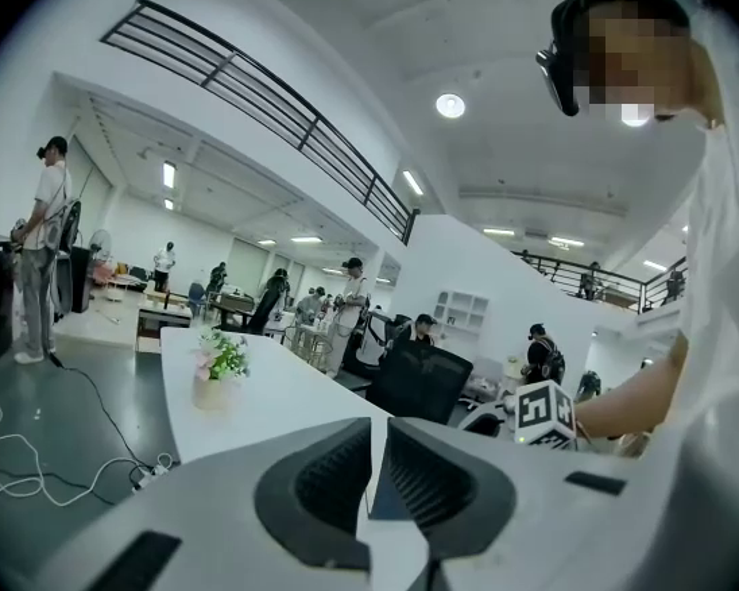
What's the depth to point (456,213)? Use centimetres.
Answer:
653.2 cm, roughly.
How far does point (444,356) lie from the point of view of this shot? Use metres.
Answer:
Roughly 1.034 m from the viewpoint.
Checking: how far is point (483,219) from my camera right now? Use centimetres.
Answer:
700.2 cm, roughly.
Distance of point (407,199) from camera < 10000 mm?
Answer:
Yep.
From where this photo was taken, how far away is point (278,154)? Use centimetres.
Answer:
About 217.2 cm from the camera.
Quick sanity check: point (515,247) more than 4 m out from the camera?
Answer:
Yep.
